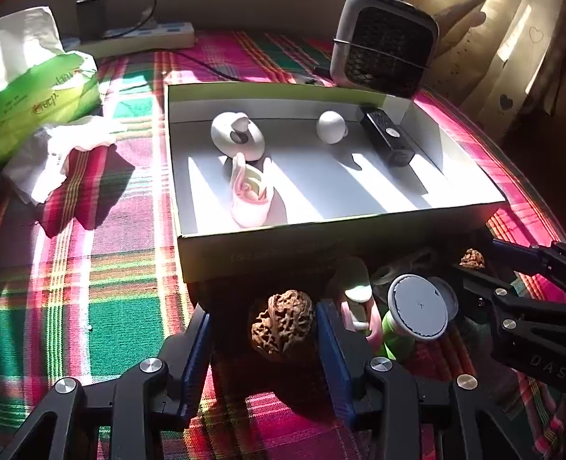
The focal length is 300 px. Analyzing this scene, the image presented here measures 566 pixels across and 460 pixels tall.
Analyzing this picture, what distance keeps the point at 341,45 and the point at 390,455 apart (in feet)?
1.16

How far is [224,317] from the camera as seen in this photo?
0.13 meters

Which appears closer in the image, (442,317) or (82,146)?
(442,317)

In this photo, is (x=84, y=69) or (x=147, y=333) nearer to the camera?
(x=147, y=333)

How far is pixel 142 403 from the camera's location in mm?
59

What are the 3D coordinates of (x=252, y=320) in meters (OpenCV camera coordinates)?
(-0.012, 0.038, 0.119)

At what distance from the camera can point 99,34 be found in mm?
293

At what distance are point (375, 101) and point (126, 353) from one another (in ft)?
0.93

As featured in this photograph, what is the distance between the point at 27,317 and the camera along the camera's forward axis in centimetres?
10.2

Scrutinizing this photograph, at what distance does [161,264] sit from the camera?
140 millimetres

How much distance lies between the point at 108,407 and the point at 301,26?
0.68 meters

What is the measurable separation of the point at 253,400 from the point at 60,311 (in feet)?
0.34

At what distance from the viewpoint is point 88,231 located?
141 millimetres

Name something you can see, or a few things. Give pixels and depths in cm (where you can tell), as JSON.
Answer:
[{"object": "shallow white box", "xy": [312, 228], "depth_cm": 12.8}, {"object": "green tissue pack", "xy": [23, 84]}]

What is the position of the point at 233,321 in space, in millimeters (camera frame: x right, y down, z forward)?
(-22, 42, 131)

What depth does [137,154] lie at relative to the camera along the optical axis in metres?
0.19

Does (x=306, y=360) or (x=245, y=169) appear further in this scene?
(x=245, y=169)

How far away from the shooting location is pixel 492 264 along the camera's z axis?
195 mm
